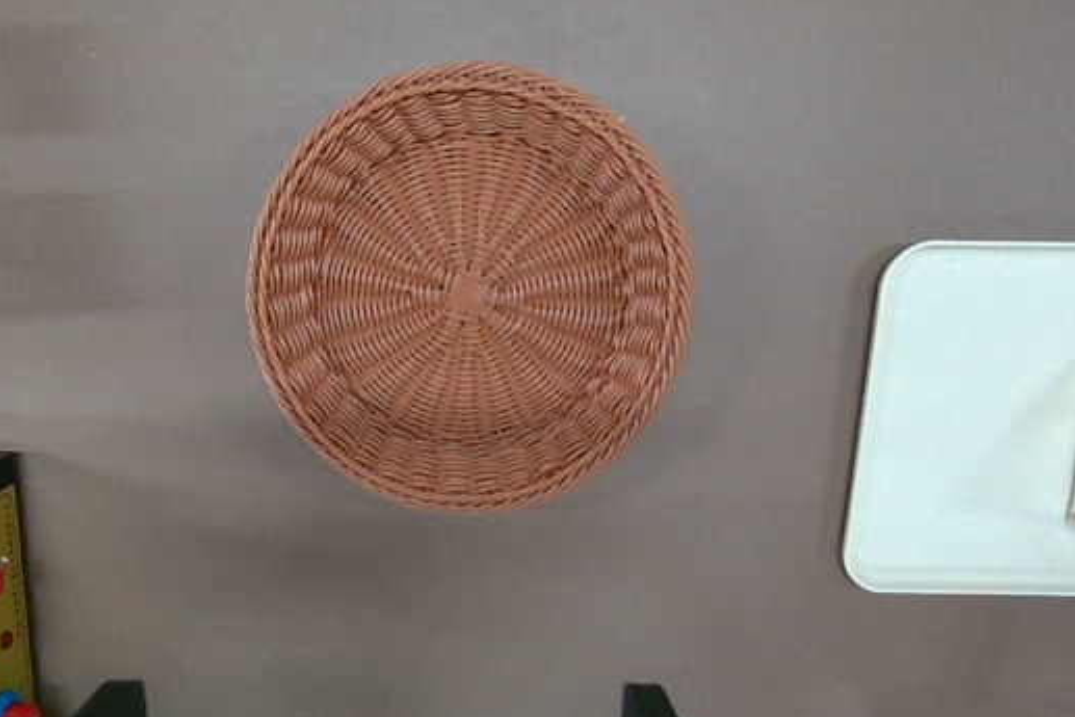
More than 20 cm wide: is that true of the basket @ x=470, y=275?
Yes.
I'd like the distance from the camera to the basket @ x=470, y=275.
~56.9 cm.
